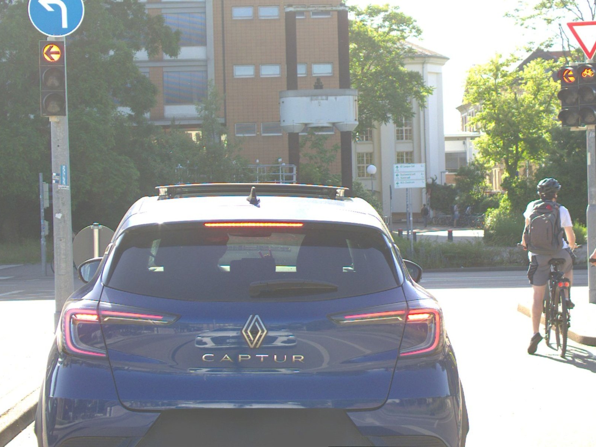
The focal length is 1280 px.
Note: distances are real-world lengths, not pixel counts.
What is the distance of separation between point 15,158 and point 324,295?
154 ft

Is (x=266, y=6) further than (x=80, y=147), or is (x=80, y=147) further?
(x=266, y=6)

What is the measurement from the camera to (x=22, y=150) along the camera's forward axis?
50.9 m

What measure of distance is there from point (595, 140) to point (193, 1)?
44182 millimetres

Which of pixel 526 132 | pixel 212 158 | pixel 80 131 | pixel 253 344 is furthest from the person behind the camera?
pixel 526 132

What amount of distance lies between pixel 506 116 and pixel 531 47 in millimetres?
6847

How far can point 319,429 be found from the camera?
487 centimetres

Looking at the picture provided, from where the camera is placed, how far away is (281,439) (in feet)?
16.1

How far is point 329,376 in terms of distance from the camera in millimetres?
4906

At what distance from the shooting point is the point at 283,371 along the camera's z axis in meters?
4.89

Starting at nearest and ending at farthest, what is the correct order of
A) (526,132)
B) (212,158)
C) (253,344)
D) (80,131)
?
(253,344) → (212,158) → (80,131) → (526,132)

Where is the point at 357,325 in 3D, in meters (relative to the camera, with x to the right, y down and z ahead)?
(0.23, 0.39, 4.88)

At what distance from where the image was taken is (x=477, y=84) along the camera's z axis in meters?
79.2

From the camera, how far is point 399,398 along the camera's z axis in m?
4.98

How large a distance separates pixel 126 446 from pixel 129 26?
2053 inches

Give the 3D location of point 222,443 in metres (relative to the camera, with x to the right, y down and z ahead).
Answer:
(-0.29, 0.84, 4.91)

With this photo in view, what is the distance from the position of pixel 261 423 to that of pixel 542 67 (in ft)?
248

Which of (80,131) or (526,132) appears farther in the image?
(526,132)

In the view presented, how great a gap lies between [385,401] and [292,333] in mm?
448

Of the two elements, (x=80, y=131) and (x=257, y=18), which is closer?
(x=80, y=131)

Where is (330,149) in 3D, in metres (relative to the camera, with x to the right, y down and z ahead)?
(1.75, -3.99, 68.88)

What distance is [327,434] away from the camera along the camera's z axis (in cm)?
484

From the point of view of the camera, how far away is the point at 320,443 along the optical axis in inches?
191
